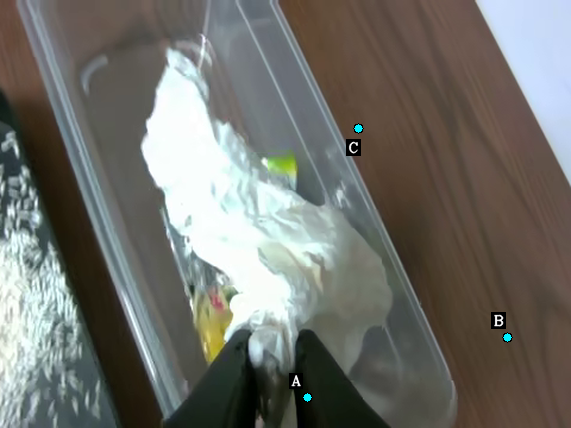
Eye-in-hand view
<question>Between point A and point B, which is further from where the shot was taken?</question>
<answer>point B</answer>
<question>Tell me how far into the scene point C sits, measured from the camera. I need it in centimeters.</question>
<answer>34.4</answer>
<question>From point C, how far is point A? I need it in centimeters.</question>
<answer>30.2</answer>
